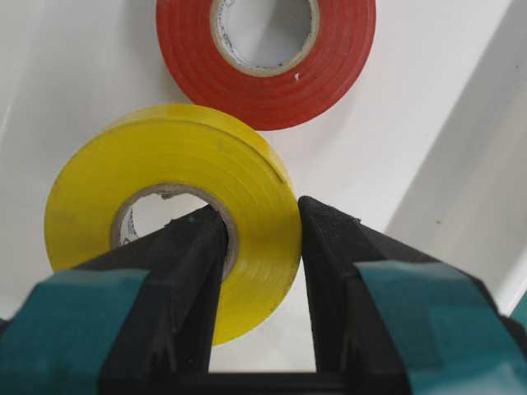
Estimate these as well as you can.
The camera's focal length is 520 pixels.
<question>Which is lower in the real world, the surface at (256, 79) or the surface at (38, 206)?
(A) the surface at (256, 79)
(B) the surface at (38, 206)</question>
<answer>B</answer>
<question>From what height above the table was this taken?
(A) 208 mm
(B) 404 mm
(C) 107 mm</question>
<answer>A</answer>
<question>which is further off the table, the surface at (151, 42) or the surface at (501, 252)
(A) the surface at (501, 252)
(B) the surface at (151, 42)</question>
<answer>A</answer>
